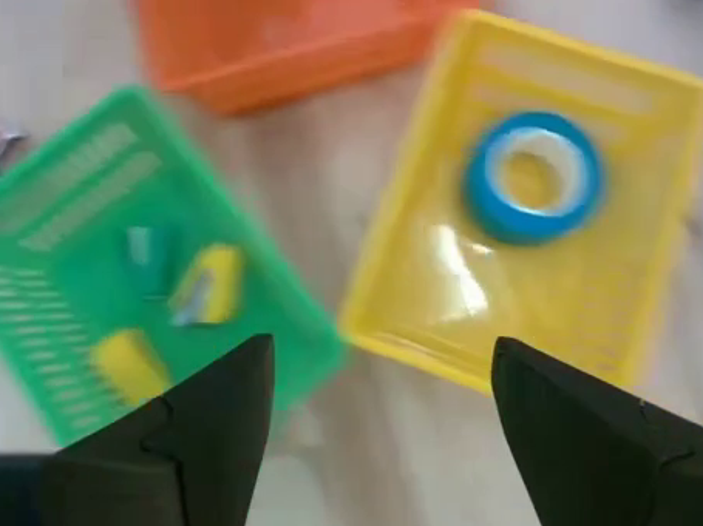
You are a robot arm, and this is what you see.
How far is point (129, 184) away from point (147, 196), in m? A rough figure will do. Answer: 0.01 m
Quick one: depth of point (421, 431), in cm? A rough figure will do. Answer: 24 cm
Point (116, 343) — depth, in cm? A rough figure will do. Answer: 23 cm
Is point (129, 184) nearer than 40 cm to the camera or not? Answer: yes
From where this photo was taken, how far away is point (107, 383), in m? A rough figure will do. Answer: 0.23 m
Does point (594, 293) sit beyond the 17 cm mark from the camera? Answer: yes
